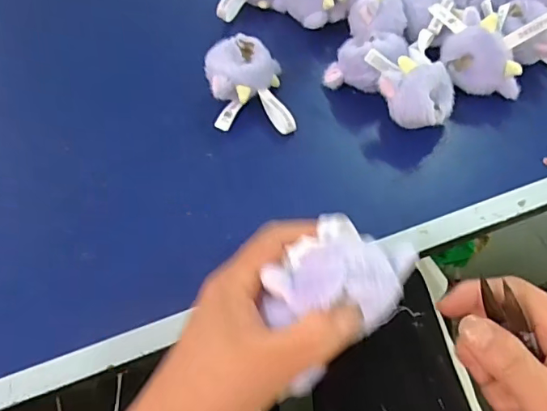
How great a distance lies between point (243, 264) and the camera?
28.1 centimetres

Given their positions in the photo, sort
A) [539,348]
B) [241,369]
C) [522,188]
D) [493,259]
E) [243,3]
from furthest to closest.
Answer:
1. [493,259]
2. [243,3]
3. [522,188]
4. [539,348]
5. [241,369]

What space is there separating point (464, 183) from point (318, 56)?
174 millimetres

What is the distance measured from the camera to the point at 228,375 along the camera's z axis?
0.830 ft

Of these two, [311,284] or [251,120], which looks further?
[251,120]

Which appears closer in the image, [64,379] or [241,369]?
[241,369]

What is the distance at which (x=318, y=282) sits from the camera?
0.253 m

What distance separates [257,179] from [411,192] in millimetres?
123

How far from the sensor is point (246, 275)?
10.95 inches

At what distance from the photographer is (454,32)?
425mm

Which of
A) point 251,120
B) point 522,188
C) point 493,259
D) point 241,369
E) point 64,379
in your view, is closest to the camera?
point 241,369

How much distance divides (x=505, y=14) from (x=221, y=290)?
1.129 ft

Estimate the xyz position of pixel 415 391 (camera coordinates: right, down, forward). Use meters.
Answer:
(0.111, 0.145, 0.401)

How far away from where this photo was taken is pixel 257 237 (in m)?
0.286

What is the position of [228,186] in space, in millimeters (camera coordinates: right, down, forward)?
(-36, -15, 409)

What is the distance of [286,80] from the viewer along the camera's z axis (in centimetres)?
45.3

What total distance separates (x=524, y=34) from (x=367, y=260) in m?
0.270

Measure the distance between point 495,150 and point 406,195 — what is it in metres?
0.081

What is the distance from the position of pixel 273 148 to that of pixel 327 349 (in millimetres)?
215

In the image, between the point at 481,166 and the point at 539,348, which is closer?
the point at 539,348

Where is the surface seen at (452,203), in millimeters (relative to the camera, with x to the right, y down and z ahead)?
(140, -2, 400)

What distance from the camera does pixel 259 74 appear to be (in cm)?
42.5

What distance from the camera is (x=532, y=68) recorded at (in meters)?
0.448
